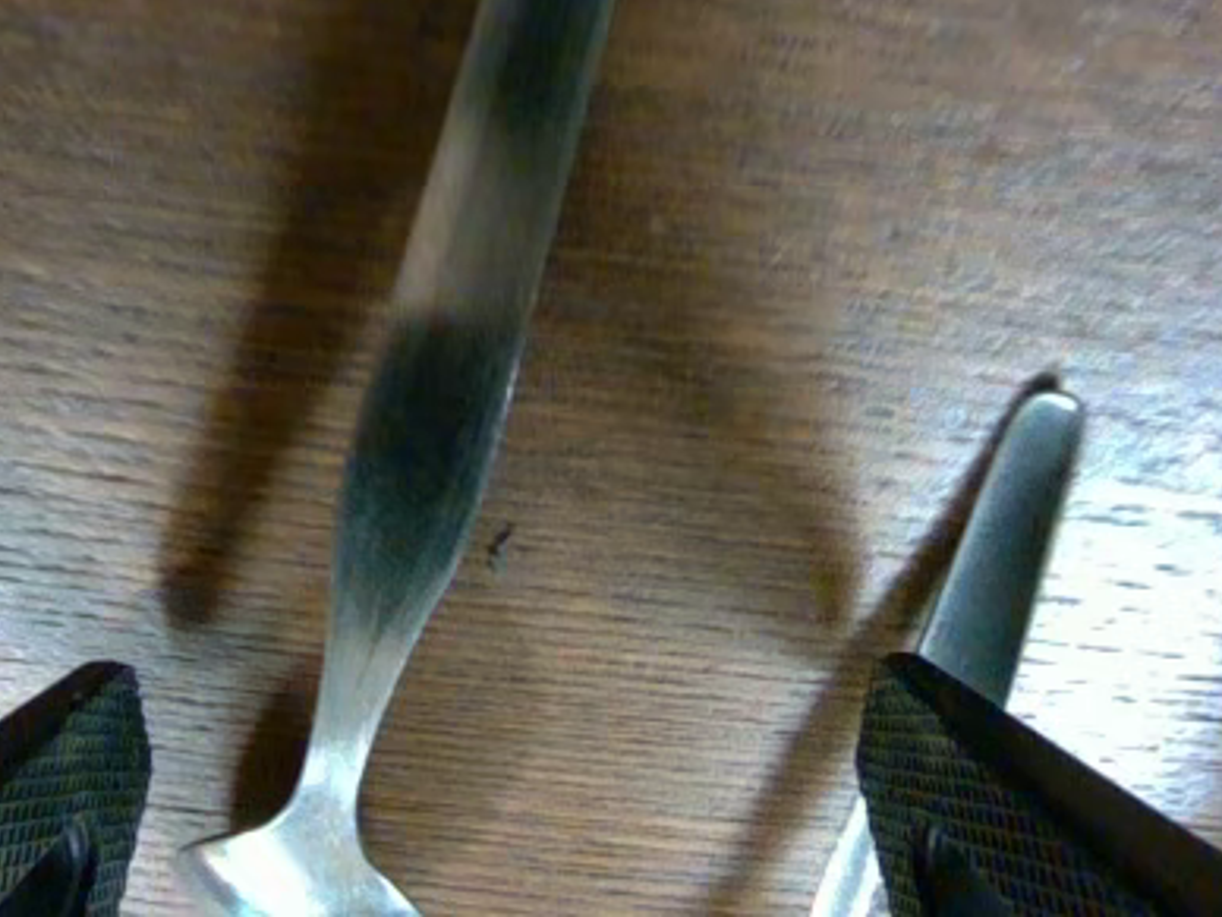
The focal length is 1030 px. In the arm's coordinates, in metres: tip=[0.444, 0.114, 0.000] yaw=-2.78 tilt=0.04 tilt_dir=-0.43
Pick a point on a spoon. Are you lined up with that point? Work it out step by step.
Spoon: pixel (294, 868)
Spot straight below the gripper: (502, 653)
Gap right in the picture ≈ -0.023 m
Gap up in the picture ≈ -0.029 m
Picture right, in the arm's axes = (cos(yaw), sin(yaw)) = (cos(-2.78), sin(-2.78)) = (-0.935, -0.354)
Picture up, in the arm's axes = (-sin(yaw), cos(yaw)) = (0.354, -0.935)
Move = gap right × picture right + gap up × picture up = -0.023 × (-0.935, -0.354) + (-0.029) × (0.354, -0.935) = (0.011, 0.035) m
New position = tip + move = (0.444, 0.114) + (0.011, 0.035) = (0.455, 0.149) m
Length of the move = √(0.011² + 0.035²) = 0.037 m
Lined up (within 0.02 m)? 0.037 ≥ 0.02, so no
